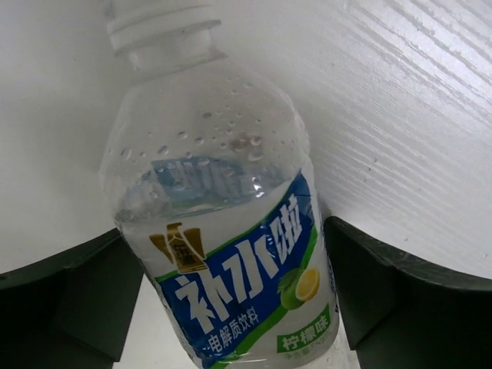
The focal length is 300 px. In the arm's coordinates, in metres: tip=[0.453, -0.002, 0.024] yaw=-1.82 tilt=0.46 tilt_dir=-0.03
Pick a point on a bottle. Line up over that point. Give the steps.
Bottle: at (207, 177)
Where the gripper would land: (236, 221)
Error right in the image ≈ -0.002 m
Error up in the image ≈ 0.043 m
Image right, in the arm's axes = (cos(yaw), sin(yaw)) = (cos(-1.82), sin(-1.82)) = (-0.247, -0.969)
Image up, in the arm's axes = (-sin(yaw), cos(yaw)) = (0.969, -0.247)
Move = error right × image right + error up × image up = -0.002 × (-0.247, -0.969) + 0.043 × (0.969, -0.247) = (0.042, -0.009) m
Goal = tip + move = (0.453, -0.002) + (0.042, -0.009) = (0.495, -0.011) m
Distance to move = √(0.042² + (-0.009)²) = 0.043 m
Lined up already (within 0.02 m)? 0.043 ≥ 0.02, so no
